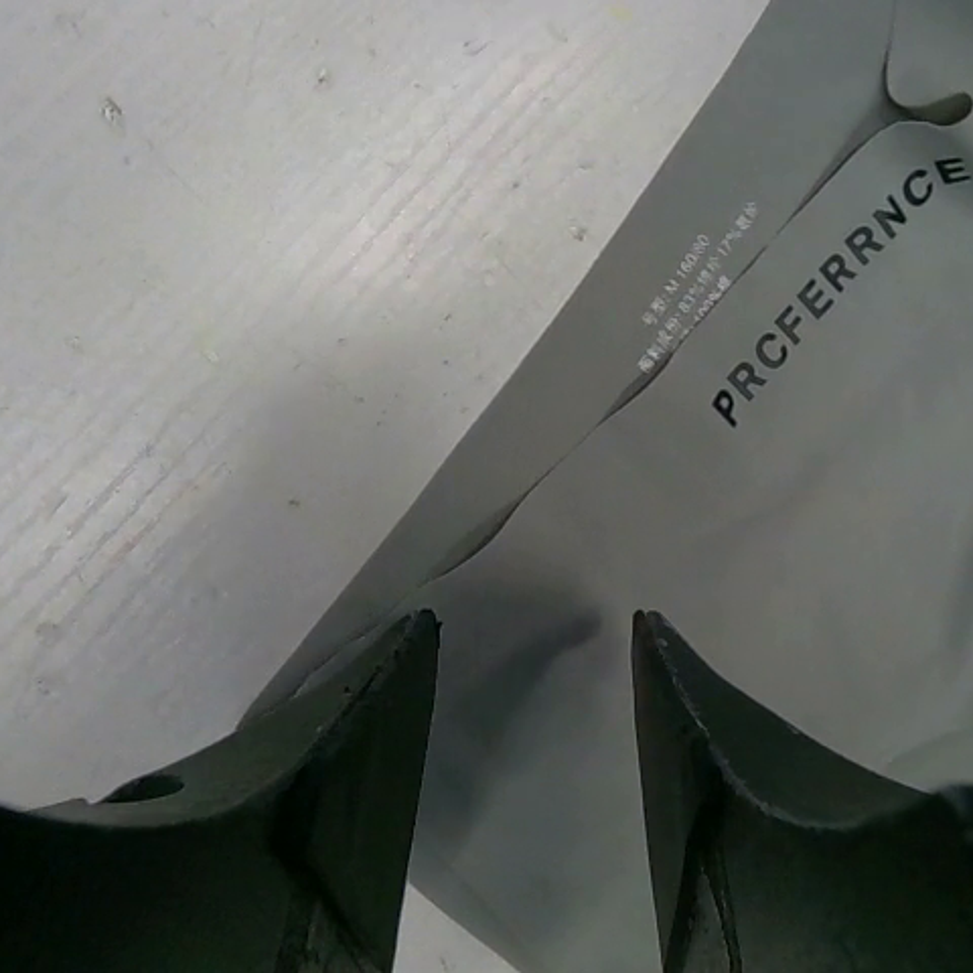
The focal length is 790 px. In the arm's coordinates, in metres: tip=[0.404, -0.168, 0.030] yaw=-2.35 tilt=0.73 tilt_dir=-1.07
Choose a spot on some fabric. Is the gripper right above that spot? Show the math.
Fabric: at (907, 485)
Where the gripper would land: (520, 598)
Error right in the image ≈ 0.093 m
Error up in the image ≈ 0.021 m
Image right, in the arm's axes = (cos(yaw), sin(yaw)) = (cos(-2.35), sin(-2.35)) = (-0.703, -0.711)
Image up, in the arm's axes = (-sin(yaw), cos(yaw)) = (0.711, -0.703)
Move = error right · image right + error up · image up = 0.093 · (-0.703, -0.711) + 0.021 · (0.711, -0.703) = (-0.050, -0.081) m
Target = tip + move = (0.404, -0.168) + (-0.050, -0.081) = (0.354, -0.249) m
Length of the move = √((-0.050)² + (-0.081)²) = 0.095 m
Lined up (within 0.02 m)? 0.095 ≥ 0.02, so no
